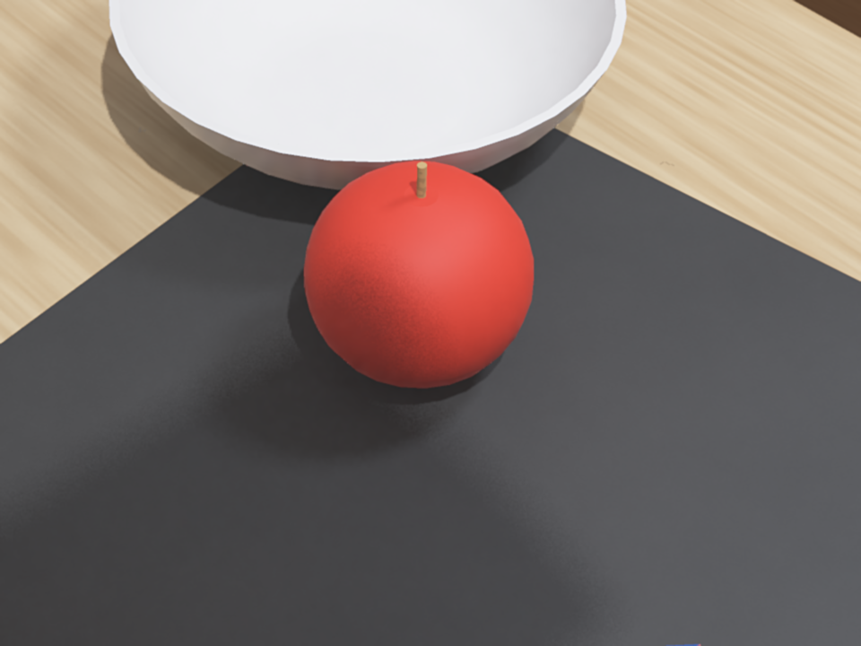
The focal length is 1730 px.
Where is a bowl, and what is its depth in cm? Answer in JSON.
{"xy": [367, 76], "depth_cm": 56.7}
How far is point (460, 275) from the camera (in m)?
0.439
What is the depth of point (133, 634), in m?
0.419
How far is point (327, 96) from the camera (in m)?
0.559
